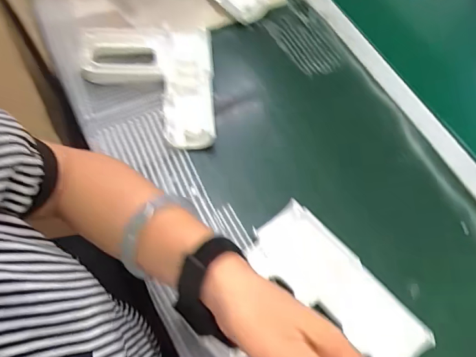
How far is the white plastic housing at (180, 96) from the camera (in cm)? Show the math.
Opposite edges: (81, 73), (213, 73)
Actual size ≈ 18.7 cm
Size in pixels = 213 − 81 = 132 px
Focal length ≈ 420 px
Distance from the camera = focal length × actual size ÷ size in pixels = 420 × 18.7 ÷ 132 = 59.5 cm
